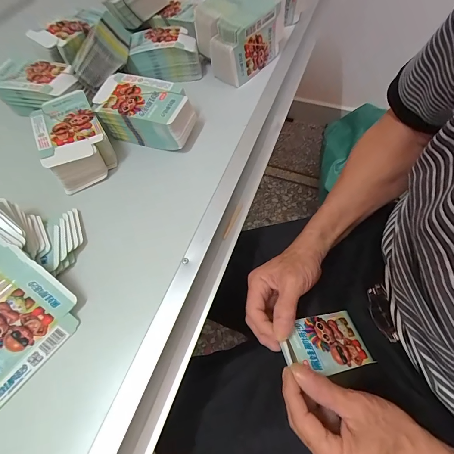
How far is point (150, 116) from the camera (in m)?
0.399
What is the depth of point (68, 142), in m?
0.382
